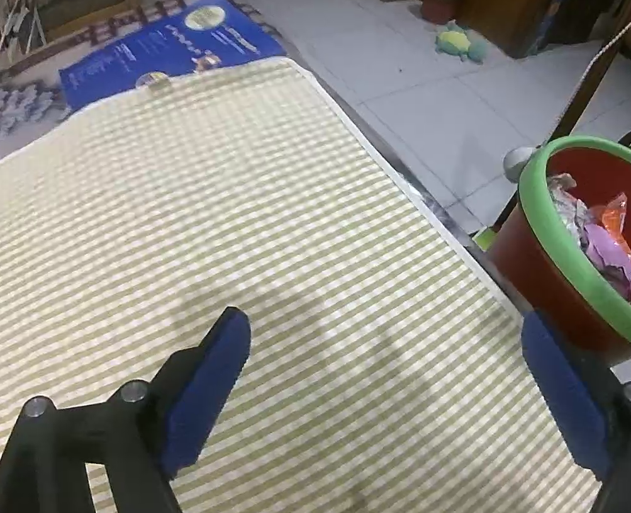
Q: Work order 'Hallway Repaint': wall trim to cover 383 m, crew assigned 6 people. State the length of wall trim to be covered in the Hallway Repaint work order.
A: The wall trim to be covered is 383 m long.
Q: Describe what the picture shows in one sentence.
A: A gripper with two blue-padded fingers is held over a checked cloth, with a bin of wrappers to the right and a tiled floor beyond.
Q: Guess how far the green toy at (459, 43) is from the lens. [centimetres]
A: 174.2 cm
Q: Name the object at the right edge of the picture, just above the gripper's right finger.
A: A red bin with a green rim
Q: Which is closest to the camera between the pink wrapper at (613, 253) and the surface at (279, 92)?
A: the pink wrapper at (613, 253)
